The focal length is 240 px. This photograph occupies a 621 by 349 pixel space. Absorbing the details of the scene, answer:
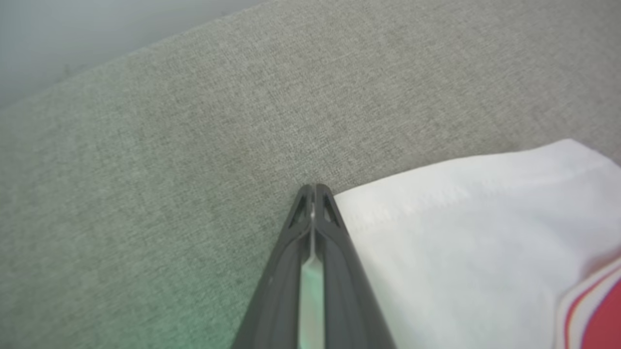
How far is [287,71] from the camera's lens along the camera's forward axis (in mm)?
119

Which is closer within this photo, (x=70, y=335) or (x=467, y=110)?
(x=70, y=335)

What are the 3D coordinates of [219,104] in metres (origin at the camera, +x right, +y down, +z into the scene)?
(-0.041, -0.029, 0.109)

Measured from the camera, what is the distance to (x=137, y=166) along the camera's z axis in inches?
3.84

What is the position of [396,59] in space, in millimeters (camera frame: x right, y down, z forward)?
(48, -60, 132)

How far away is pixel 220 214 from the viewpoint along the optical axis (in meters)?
0.096

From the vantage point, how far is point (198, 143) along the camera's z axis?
0.103 m

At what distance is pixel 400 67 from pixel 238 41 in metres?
0.087

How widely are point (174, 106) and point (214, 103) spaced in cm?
1.7

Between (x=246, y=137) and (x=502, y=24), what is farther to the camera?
(x=502, y=24)

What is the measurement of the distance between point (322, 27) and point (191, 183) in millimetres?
107

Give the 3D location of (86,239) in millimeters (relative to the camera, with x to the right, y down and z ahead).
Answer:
(-86, 28, 88)

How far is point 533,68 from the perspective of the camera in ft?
0.477

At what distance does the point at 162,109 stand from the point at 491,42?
0.638 feet

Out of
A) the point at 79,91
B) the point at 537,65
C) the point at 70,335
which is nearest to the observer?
the point at 70,335

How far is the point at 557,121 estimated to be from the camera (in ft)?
0.438

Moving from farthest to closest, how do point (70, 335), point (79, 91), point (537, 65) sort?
point (537, 65)
point (79, 91)
point (70, 335)

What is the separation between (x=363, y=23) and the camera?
0.447ft

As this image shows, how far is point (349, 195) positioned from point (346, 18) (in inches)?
4.07

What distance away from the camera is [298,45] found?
0.410 ft

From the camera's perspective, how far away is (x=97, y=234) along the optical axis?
0.089 meters

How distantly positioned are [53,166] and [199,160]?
0.060 meters

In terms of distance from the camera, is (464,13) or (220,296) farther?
(464,13)
